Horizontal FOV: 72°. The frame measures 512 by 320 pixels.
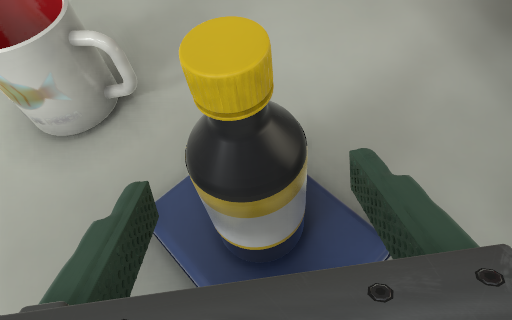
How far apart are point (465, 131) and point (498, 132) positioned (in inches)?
0.95

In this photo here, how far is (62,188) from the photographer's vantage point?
0.289 meters

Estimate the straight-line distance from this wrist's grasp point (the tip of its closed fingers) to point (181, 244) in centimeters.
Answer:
7.9

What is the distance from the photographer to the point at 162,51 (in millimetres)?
372

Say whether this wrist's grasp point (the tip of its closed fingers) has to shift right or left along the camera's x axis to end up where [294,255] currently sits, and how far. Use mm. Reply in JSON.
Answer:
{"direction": "right", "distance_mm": 24}

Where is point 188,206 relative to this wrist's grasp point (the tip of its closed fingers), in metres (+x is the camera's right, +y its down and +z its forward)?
(-0.042, 0.019, 0.066)

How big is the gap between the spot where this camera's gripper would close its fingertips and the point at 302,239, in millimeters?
66

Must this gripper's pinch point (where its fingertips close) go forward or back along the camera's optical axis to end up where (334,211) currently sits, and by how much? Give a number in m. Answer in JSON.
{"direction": "forward", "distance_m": 0.054}

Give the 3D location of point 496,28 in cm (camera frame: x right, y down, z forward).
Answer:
(23.2, -12.7, 34.2)

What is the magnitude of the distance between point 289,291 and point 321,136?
23.1 centimetres

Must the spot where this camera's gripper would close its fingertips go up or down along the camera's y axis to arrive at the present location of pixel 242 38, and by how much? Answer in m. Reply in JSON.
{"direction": "up", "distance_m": 0.048}

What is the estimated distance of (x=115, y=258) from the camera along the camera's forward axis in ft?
0.381

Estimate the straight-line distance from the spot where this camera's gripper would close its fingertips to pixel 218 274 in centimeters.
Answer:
7.1

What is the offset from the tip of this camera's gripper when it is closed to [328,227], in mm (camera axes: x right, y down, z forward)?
(46, 29, 49)

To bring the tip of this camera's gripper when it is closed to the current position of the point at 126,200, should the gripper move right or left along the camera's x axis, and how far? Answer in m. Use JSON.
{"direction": "left", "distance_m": 0.050}

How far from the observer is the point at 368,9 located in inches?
14.82

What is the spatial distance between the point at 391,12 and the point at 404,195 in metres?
0.316

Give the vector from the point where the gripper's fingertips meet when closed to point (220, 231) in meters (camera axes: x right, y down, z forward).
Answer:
(-0.016, 0.025, 0.016)

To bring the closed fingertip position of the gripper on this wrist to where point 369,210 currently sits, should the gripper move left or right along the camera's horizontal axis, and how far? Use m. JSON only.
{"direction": "right", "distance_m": 0.046}

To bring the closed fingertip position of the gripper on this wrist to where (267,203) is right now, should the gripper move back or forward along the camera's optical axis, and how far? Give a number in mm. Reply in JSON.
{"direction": "back", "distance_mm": 23}
